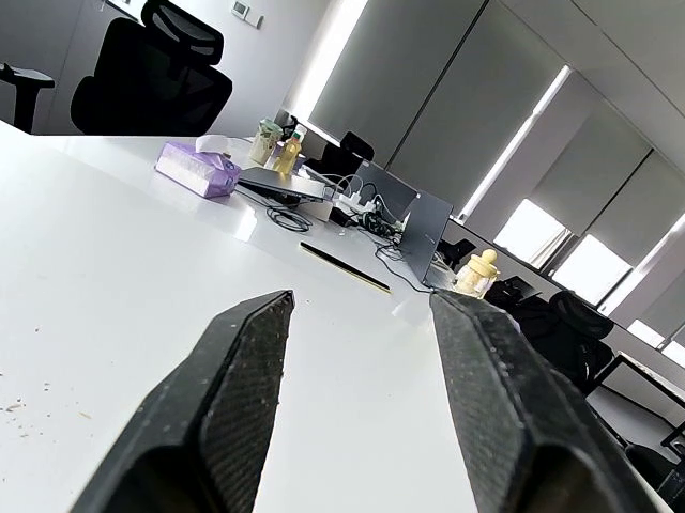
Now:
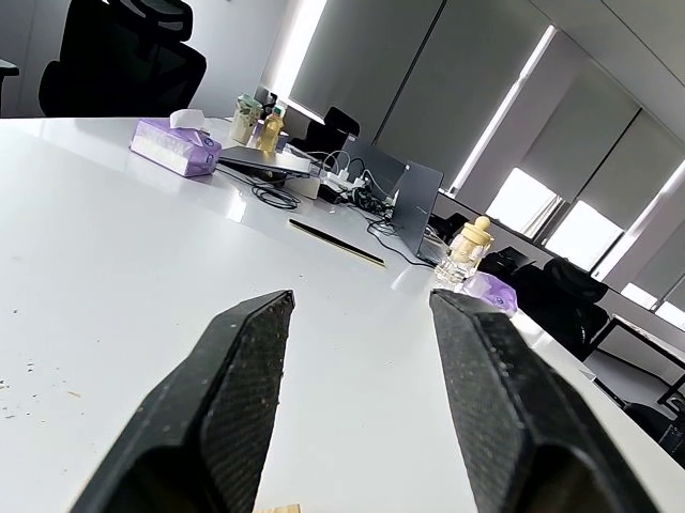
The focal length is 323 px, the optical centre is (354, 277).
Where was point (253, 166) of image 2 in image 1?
[269, 188]
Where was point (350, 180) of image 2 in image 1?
[362, 203]
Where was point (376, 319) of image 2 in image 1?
[378, 348]
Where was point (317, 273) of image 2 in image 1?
[323, 298]
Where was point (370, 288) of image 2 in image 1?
[374, 315]
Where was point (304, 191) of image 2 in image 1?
[316, 214]
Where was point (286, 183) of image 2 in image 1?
[300, 206]
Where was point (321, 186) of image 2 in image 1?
[333, 209]
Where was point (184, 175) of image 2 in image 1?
[204, 196]
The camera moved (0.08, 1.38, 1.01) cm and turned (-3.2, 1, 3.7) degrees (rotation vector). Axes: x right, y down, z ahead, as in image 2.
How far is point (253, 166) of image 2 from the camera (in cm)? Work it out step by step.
In image 1: (269, 188)
Lens distortion: small
With the camera's turn undone = (269, 188) rotated by (3.2, -1, -3.7) degrees = (255, 174)
Disparity in y = 174 - 166 = 8 px, too small to triangulate
Depth by eye: about 74.3 cm
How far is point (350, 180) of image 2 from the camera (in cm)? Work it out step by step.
In image 1: (362, 203)
Lens distortion: small
With the camera's turn undone = (362, 203) rotated by (3.2, -1, -3.7) degrees = (351, 184)
Disparity in y = 184 - 180 = 4 px, too small to triangulate
Depth by eye: about 146.1 cm
